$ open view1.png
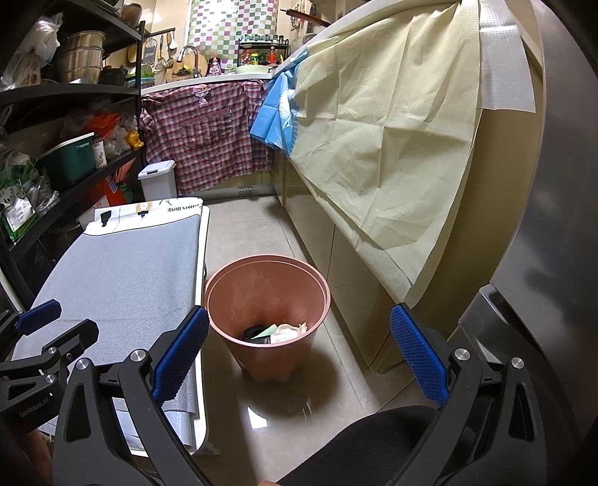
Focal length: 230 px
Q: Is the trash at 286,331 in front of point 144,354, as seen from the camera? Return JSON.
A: {"value": false}
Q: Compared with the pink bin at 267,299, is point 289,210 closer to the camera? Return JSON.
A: {"value": false}
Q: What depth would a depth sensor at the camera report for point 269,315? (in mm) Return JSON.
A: {"value_mm": 603}
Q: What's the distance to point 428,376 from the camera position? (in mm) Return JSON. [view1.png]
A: {"value_mm": 67}
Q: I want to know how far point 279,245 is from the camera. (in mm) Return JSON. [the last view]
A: {"value_mm": 1066}
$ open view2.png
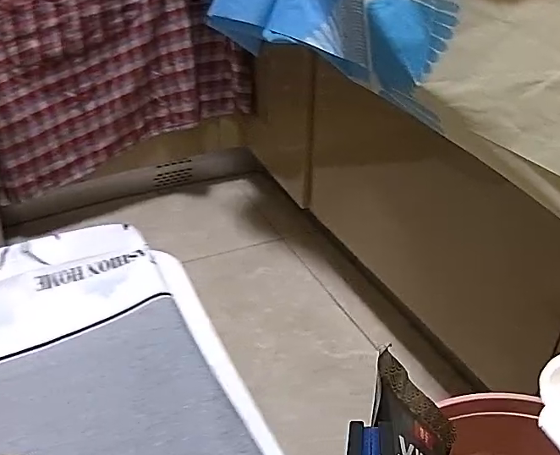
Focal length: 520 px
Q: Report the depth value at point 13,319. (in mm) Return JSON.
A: {"value_mm": 400}
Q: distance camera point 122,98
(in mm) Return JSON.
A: {"value_mm": 1113}
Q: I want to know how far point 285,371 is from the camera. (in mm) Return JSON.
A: {"value_mm": 779}
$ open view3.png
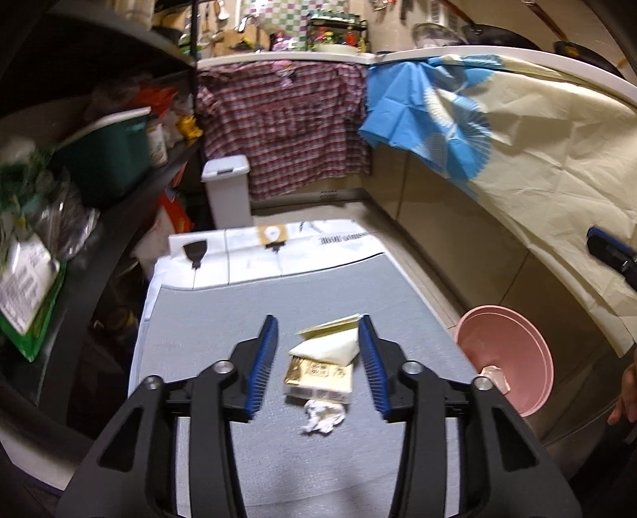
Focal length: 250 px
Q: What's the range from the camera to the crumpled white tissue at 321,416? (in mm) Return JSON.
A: {"value_mm": 227}
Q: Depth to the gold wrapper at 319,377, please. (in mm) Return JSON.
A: {"value_mm": 245}
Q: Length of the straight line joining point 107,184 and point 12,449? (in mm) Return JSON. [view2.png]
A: {"value_mm": 1006}
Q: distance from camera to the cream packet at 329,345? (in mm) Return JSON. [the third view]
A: {"value_mm": 273}
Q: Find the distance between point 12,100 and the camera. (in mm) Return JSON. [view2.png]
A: {"value_mm": 999}
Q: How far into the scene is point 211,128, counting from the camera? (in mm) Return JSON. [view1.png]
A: {"value_mm": 1149}
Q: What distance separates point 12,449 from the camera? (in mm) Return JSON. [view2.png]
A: {"value_mm": 289}
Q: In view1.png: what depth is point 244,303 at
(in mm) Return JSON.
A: {"value_mm": 555}
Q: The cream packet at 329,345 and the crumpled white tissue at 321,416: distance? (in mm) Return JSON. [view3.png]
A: {"value_mm": 85}
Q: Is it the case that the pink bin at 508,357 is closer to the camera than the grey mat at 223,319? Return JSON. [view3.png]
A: {"value": false}
